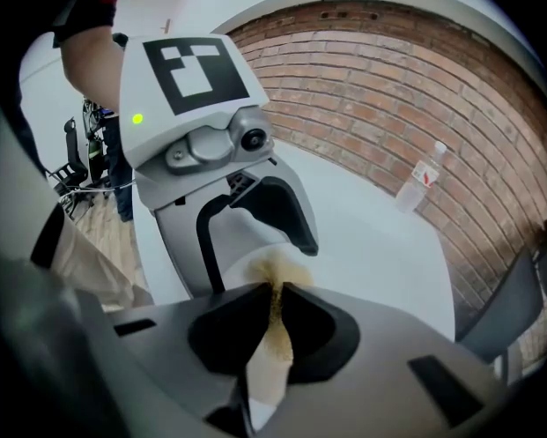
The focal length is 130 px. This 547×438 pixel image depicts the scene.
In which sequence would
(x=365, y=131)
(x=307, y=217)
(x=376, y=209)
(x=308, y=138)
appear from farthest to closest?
(x=308, y=138), (x=365, y=131), (x=376, y=209), (x=307, y=217)

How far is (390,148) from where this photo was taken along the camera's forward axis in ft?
1.05

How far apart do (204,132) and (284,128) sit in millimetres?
619

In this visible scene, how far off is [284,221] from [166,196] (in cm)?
11.4

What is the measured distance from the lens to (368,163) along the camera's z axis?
1.297 feet

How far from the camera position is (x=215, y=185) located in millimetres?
100

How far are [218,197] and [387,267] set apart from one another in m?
0.26

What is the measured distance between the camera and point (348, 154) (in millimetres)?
432

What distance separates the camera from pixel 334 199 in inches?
11.57

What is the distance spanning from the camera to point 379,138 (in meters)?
0.33

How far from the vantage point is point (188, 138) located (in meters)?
0.08

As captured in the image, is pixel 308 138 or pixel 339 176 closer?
pixel 339 176

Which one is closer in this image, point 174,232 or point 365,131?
point 174,232

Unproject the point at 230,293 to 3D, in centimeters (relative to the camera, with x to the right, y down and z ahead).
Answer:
(-2.4, 4.2, 6.8)

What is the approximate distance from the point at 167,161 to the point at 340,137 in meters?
0.55

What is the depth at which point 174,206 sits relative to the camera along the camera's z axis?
8.4 cm

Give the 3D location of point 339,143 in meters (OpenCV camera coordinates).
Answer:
(0.251, -0.290, 0.435)
